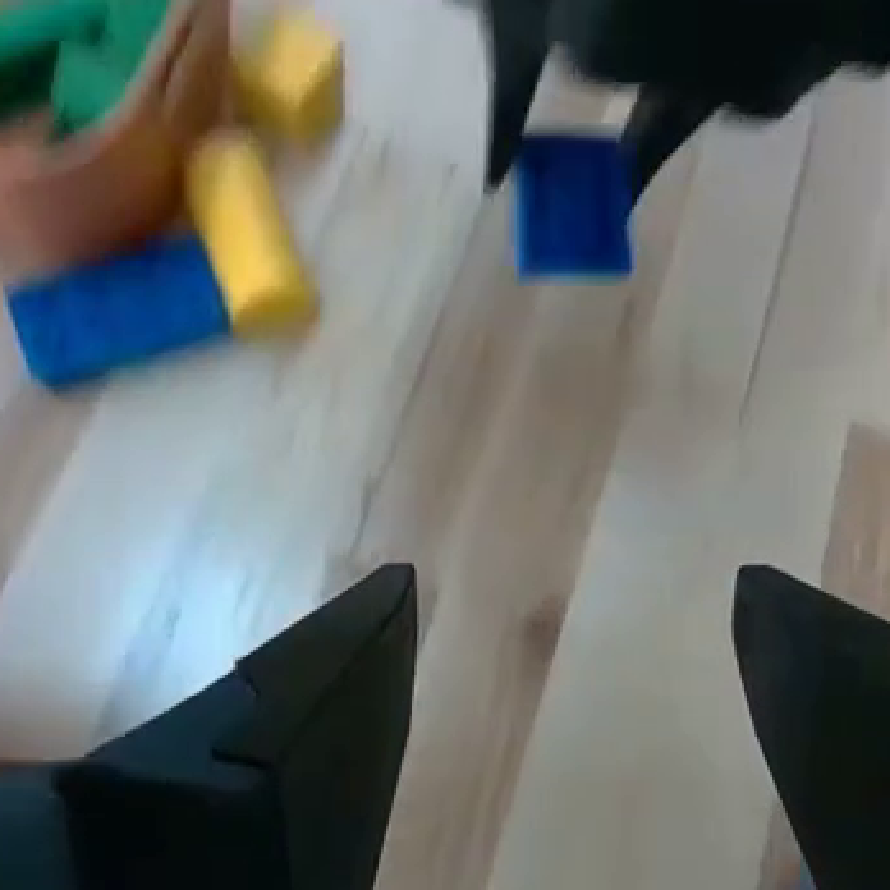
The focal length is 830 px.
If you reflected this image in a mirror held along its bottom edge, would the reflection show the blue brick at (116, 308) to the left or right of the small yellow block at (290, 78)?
left
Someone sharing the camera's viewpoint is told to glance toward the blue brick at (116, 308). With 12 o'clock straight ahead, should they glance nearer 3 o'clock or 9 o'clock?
9 o'clock
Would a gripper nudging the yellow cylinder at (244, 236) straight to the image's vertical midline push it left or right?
right
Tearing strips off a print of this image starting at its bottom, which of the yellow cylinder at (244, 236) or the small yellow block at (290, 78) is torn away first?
the yellow cylinder
